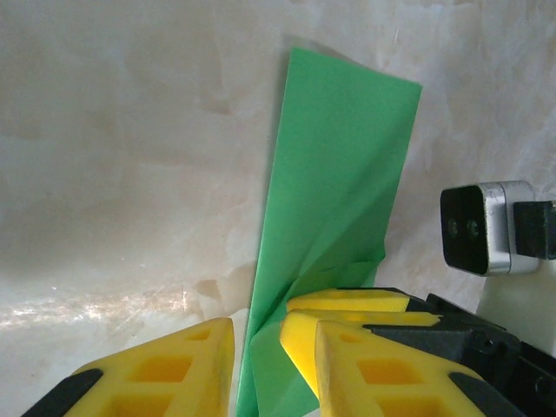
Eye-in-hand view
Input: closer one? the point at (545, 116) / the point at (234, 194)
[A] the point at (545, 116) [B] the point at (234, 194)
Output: [B] the point at (234, 194)
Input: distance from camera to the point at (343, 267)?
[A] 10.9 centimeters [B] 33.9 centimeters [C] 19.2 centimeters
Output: [C] 19.2 centimeters
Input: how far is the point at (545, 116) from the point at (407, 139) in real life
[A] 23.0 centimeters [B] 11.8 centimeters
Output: [A] 23.0 centimeters
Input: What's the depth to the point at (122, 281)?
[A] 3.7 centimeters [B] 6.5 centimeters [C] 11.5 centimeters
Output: [C] 11.5 centimeters
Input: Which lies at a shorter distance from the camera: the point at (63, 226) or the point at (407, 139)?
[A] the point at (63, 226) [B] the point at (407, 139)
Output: [A] the point at (63, 226)
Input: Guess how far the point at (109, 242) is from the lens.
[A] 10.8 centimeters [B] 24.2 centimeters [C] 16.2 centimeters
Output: [A] 10.8 centimeters
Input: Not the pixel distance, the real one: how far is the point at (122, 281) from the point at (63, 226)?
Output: 2.7 centimeters
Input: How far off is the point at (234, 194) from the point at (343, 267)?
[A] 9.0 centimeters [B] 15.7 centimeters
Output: [A] 9.0 centimeters
